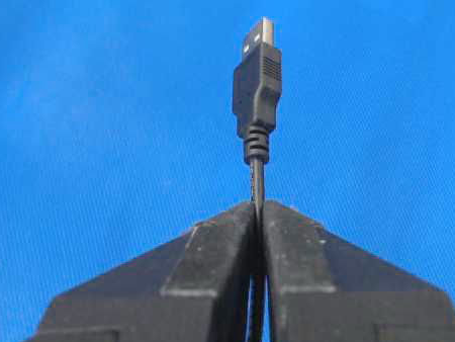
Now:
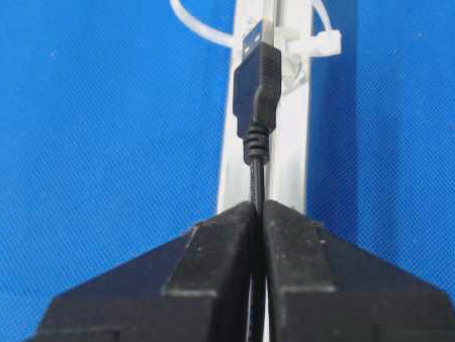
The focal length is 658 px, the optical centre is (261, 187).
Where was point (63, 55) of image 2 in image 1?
hidden
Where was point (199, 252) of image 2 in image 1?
on the gripper
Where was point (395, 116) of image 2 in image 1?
out of view
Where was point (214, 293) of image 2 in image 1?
on the gripper
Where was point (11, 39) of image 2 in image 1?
hidden
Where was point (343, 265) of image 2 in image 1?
on the gripper
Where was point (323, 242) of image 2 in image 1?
on the gripper
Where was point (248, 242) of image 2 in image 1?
on the gripper
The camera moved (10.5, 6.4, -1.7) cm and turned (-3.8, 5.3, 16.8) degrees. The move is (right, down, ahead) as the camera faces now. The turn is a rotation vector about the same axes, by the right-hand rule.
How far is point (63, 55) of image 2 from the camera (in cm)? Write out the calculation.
Same point in image 1: hidden, so can't triangulate
Depth by eye ≈ 26.8 cm
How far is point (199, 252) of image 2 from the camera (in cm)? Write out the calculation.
Same point in image 1: it moves with the camera, so can't triangulate
Depth by eye ≈ 11.0 cm
